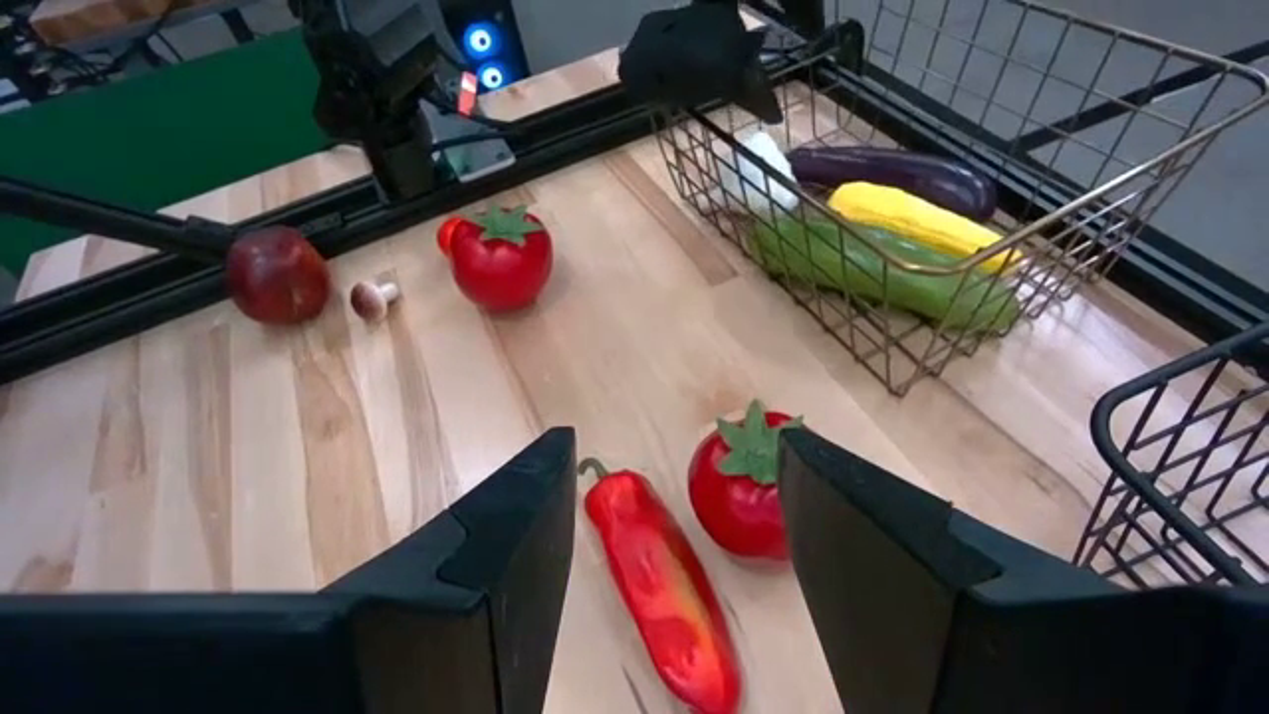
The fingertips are 21.4 centimeters off the table.
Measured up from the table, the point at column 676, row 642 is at 3.1 centimeters.
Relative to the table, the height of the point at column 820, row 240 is 4.3 centimeters.
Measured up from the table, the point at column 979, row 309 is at 3.2 centimeters.
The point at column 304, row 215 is 1.9 centimeters above the table.
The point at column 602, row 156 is 0.0 centimeters above the table.
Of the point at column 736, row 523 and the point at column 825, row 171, the point at column 825, row 171 is lower.
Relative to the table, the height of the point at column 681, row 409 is 0.0 centimeters.
